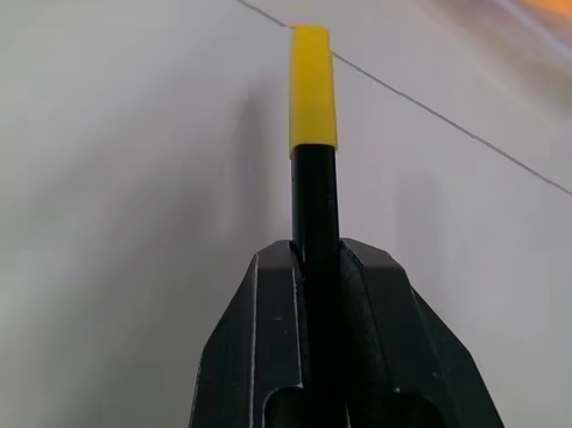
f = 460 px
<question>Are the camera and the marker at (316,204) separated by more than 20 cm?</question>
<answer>No.</answer>
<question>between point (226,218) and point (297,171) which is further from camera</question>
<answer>Point (226,218) is further away.</answer>
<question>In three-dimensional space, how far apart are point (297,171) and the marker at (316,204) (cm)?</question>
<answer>Straight line: 0.9 cm.</answer>
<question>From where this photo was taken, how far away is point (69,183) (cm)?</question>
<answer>13.1 cm or so.</answer>
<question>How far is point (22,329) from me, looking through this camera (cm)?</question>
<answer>10.9 cm or so.</answer>
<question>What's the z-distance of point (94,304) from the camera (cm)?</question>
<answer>Around 11.7 cm.</answer>
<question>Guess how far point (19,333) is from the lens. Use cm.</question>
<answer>I'd say 10.9 cm.</answer>
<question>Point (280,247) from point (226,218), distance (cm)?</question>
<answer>5.4 cm</answer>
